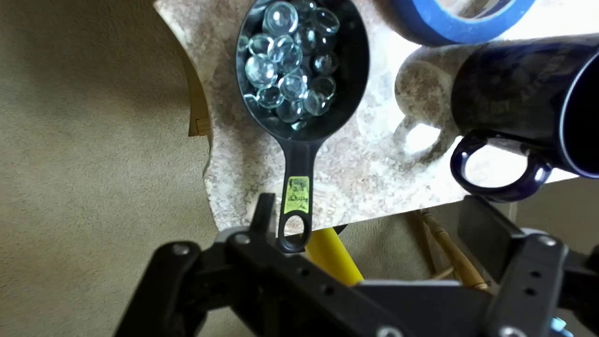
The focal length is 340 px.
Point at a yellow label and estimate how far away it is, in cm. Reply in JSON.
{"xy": [296, 194], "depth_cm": 22.6}
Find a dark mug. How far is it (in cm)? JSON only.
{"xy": [510, 94], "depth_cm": 21.5}
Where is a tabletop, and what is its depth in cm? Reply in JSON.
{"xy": [364, 191], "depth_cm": 28.0}
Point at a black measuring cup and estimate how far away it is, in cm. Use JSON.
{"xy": [348, 88], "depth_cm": 22.9}
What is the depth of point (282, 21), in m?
0.209
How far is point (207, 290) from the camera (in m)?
0.112
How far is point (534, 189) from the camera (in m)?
0.211
